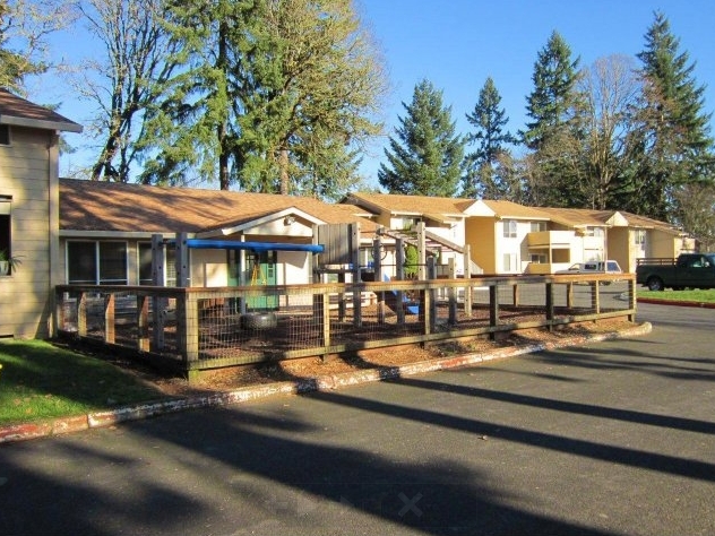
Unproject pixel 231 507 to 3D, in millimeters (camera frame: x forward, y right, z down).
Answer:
(4552, -920, 1744)

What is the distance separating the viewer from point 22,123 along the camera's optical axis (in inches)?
496

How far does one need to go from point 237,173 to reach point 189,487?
106 ft

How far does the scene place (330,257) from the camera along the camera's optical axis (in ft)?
48.7

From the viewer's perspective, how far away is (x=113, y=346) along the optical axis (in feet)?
34.8

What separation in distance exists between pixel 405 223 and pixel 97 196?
75.7ft

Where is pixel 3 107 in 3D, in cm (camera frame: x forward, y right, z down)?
(1306, -739, -335)

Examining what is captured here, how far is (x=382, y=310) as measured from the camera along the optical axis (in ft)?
46.0

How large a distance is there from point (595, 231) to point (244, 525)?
54355 mm

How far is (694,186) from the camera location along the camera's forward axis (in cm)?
6119

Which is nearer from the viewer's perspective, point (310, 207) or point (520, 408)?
point (520, 408)

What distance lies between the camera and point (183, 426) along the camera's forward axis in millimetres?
6957

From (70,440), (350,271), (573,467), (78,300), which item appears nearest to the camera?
(573,467)

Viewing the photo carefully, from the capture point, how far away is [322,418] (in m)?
7.19

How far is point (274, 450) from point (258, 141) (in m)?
30.4

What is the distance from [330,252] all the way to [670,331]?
813cm

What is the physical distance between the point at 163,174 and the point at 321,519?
106 ft

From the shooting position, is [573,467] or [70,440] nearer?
[573,467]

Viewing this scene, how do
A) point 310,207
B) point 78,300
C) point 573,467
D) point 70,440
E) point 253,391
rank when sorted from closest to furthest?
point 573,467, point 70,440, point 253,391, point 78,300, point 310,207

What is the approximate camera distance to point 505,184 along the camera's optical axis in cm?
7209

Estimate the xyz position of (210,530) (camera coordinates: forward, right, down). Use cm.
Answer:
(415, -97, 175)

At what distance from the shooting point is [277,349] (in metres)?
10.4

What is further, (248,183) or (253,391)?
(248,183)
